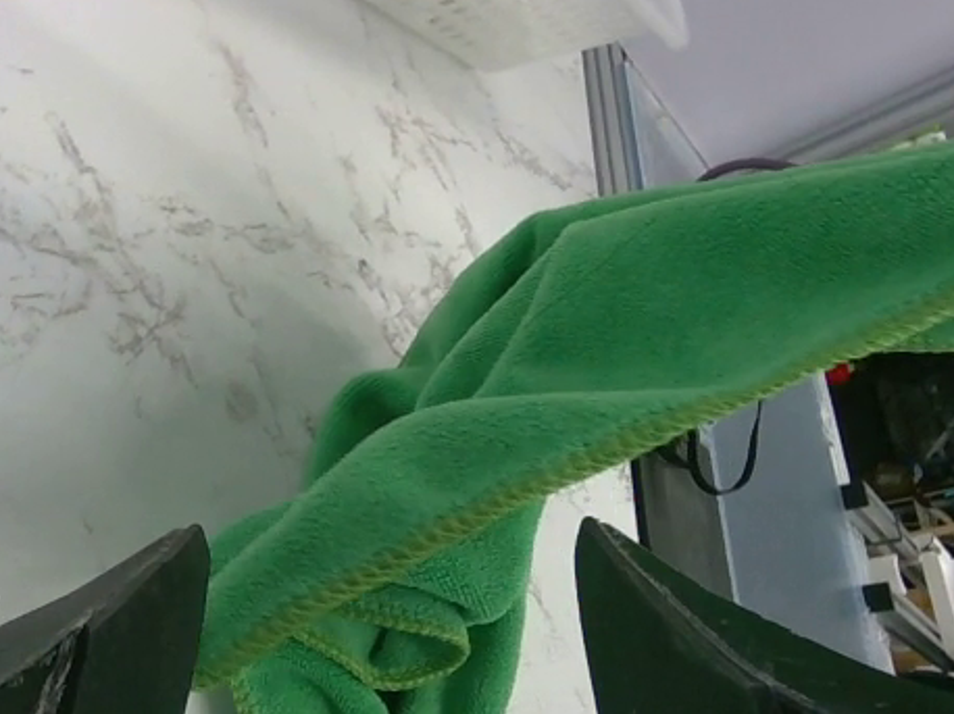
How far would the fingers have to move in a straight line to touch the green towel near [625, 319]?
0.074 m.
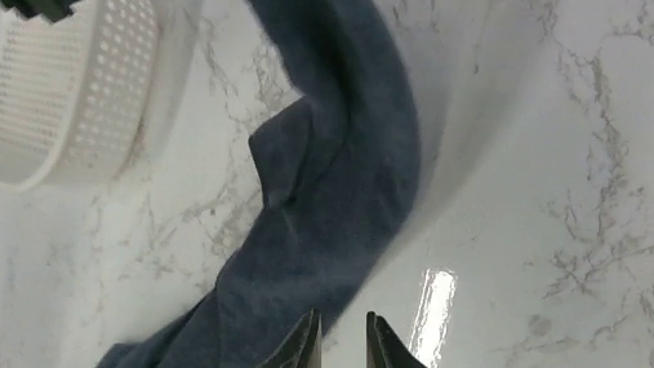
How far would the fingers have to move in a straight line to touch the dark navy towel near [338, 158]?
0.232 m.
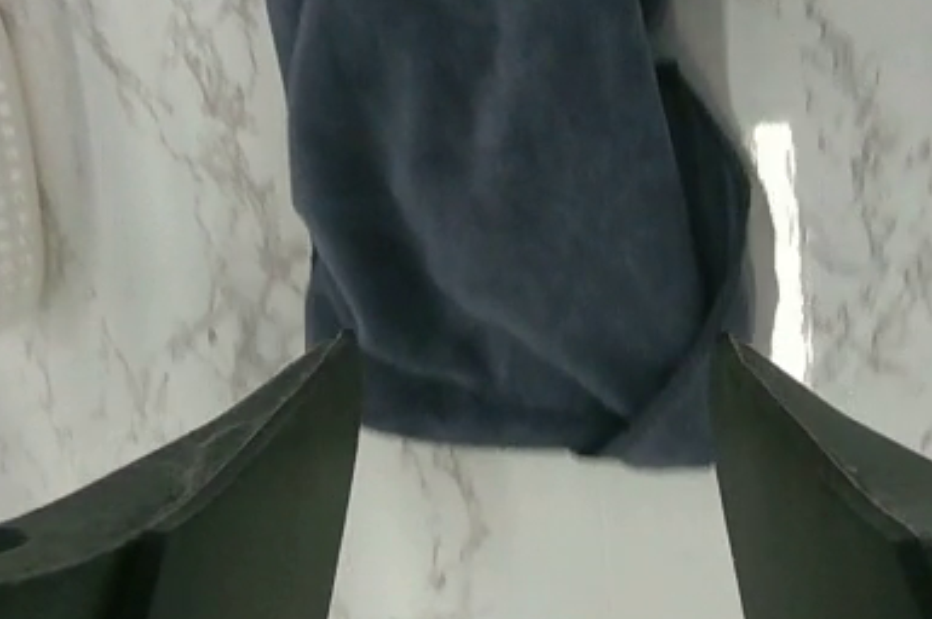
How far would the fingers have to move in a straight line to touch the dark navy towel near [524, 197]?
0.129 m.
